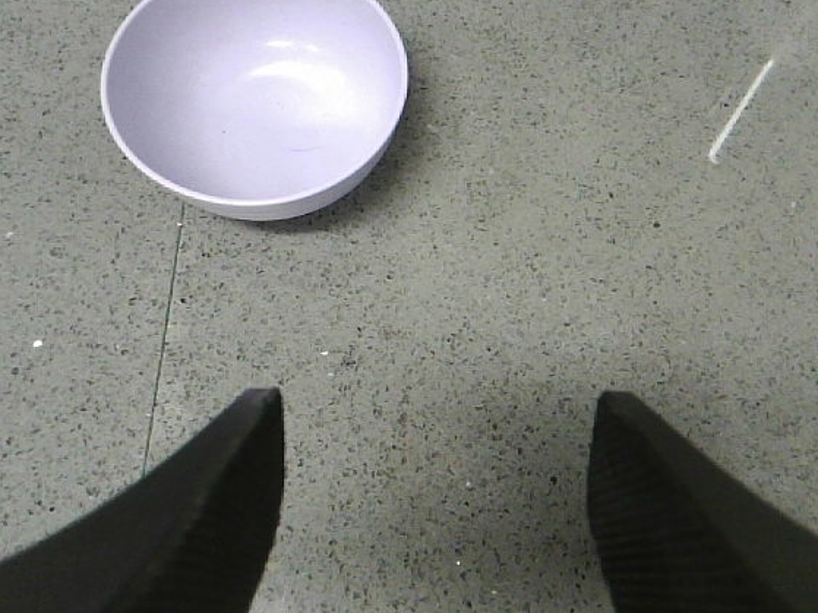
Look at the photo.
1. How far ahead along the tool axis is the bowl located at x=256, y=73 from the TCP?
11.1 inches forward.
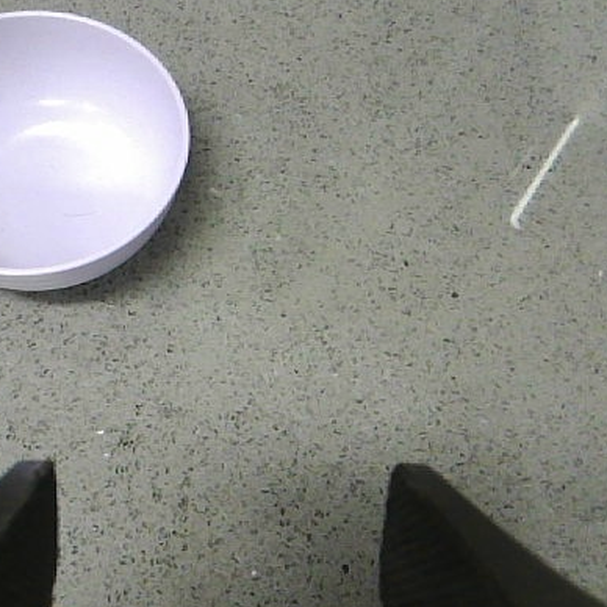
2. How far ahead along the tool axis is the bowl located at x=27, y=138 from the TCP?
11.1 inches forward.
